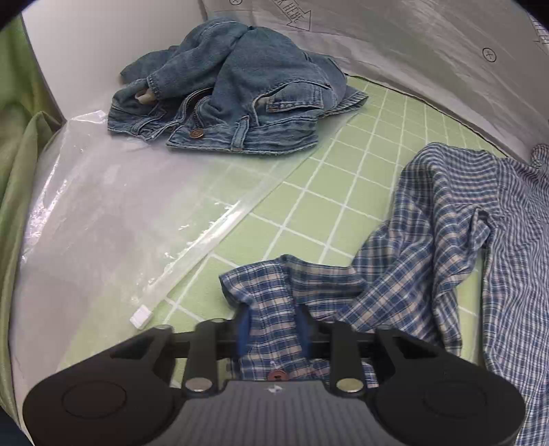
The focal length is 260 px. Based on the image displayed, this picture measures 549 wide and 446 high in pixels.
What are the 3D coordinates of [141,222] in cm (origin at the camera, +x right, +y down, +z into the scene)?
(-11.8, -2.2, 20.6)

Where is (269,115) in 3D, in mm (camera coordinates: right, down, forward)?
(-4, -145, 253)

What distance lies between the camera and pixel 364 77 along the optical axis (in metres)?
0.391

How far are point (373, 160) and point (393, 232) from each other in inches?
4.21

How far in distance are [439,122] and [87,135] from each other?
55.7cm

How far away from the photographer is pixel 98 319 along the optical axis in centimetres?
15.9

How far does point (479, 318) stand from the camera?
0.548ft

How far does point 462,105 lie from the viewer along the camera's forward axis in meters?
0.332

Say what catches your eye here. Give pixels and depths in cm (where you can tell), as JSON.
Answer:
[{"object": "green grid mat", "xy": [343, 178], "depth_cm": 24.0}, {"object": "white sheet", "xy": [411, 41]}, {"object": "clear plastic bag", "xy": [113, 213]}]

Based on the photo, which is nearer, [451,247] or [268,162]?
[451,247]

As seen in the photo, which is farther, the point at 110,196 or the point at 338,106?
the point at 338,106

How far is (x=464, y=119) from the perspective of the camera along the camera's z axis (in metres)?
0.340

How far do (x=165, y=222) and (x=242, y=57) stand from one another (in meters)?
0.223

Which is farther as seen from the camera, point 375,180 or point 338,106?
point 338,106

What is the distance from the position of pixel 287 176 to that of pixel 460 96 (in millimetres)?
417

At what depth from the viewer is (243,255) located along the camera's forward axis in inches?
7.64

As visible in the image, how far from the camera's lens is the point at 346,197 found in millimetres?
228

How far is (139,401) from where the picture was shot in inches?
1.92
